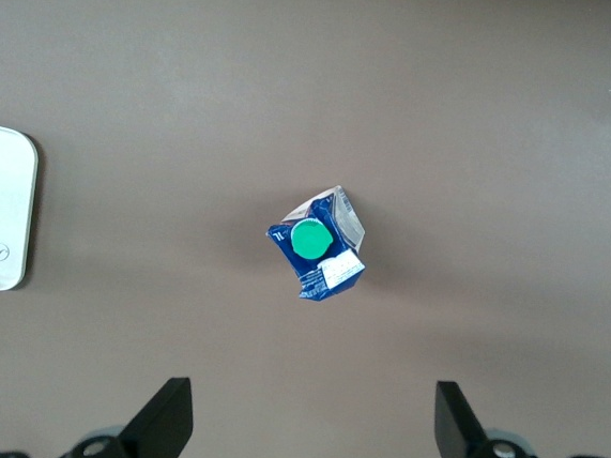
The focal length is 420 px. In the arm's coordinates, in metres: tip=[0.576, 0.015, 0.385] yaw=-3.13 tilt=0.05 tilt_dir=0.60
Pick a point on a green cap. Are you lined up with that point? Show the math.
Green cap: pixel (310, 235)
Going straight down, the gripper lands at: (339, 279)
Error right in the picture ≈ -0.024 m
Error up in the picture ≈ 0.036 m
Picture right, in the arm's axes = (cos(yaw), sin(yaw)) = (cos(-3.13), sin(-3.13)) = (-1.000, -0.012)
Picture up, in the arm's axes = (-sin(yaw), cos(yaw)) = (0.012, -1.000)
Move = error right * picture right + error up * picture up = -0.024 * (-1.000, -0.012) + 0.036 * (0.012, -1.000) = (0.024, -0.036) m
New position = tip + move = (0.576, 0.015) + (0.024, -0.036) = (0.600, -0.021) m
Length of the move = sqrt(0.024^2 + (-0.036)^2) = 0.043 m
Lined up (within 0.02 m)? 0.043 >= 0.02, so no
